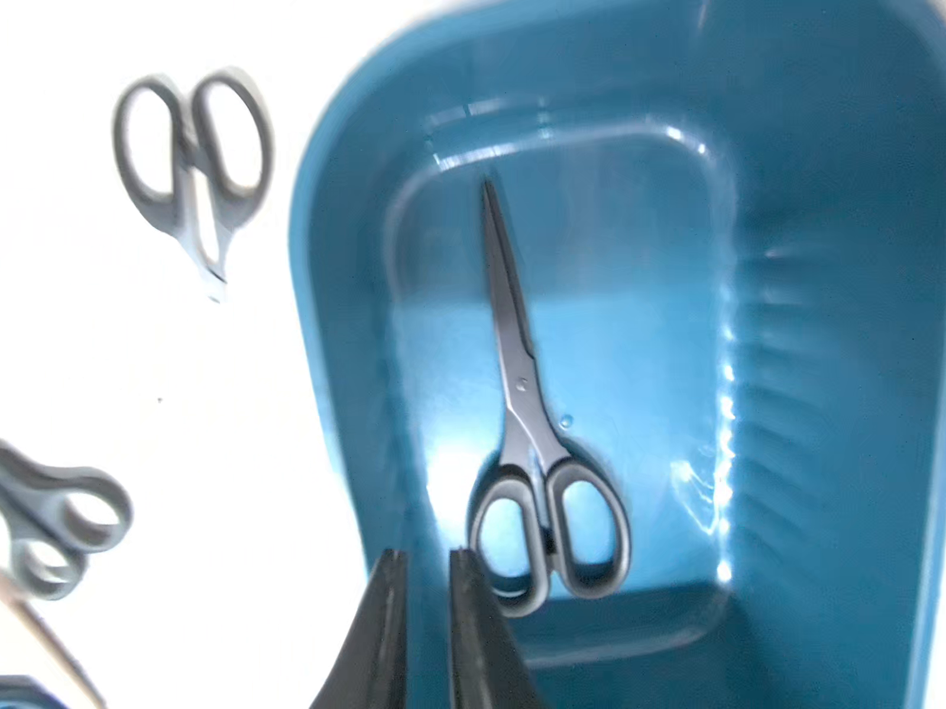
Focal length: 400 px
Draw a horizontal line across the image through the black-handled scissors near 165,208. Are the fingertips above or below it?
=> below
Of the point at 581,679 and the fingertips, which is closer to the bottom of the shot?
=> the point at 581,679
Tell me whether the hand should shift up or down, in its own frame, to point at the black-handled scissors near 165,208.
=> up
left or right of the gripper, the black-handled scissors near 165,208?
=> left
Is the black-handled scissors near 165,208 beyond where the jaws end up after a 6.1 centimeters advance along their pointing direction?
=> yep
